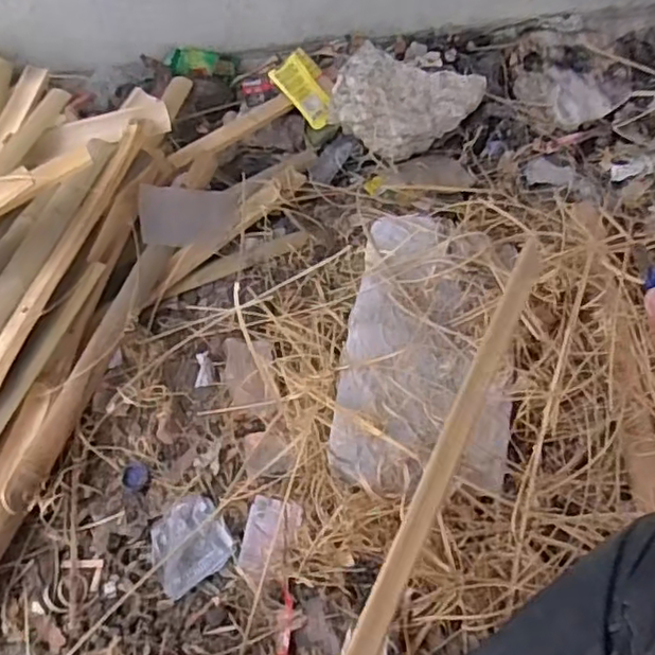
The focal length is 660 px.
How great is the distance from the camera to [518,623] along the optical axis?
22.59 inches

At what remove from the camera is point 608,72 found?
1.134 m

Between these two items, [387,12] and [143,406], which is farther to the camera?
[387,12]

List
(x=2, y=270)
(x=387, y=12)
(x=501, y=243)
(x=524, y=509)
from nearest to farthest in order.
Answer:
1. (x=524, y=509)
2. (x=2, y=270)
3. (x=501, y=243)
4. (x=387, y=12)

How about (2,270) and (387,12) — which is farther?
(387,12)

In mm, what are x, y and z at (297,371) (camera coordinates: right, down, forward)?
(-37, 54, 812)

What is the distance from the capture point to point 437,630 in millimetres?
696

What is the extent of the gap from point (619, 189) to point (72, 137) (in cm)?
79.9

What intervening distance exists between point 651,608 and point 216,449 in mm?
485

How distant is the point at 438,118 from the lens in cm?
100.2

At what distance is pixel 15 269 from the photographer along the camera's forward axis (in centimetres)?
77.6

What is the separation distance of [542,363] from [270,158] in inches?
22.88

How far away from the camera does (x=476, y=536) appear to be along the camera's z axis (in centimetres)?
71.3

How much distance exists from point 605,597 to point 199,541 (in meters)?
0.414

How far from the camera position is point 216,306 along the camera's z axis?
92.2cm

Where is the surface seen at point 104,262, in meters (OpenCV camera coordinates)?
(-0.284, -0.083, 0.837)

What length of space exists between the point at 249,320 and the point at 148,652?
0.417m

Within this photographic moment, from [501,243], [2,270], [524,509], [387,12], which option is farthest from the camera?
[387,12]

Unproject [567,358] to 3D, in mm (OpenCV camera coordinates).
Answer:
(263, 34, 720)

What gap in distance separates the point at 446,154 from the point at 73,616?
839 millimetres

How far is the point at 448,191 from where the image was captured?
0.993 m

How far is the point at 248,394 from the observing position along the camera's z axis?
83.2 cm
